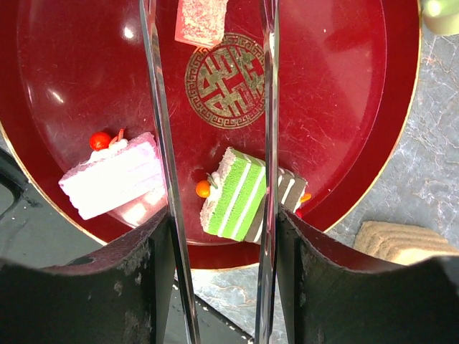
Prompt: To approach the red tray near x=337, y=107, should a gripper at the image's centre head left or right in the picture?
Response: right

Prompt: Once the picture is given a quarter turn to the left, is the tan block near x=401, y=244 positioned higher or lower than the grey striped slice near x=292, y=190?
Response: higher

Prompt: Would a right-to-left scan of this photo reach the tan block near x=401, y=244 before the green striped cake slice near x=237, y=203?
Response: yes

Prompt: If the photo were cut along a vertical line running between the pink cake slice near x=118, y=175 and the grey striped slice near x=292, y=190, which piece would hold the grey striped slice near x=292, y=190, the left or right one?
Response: right

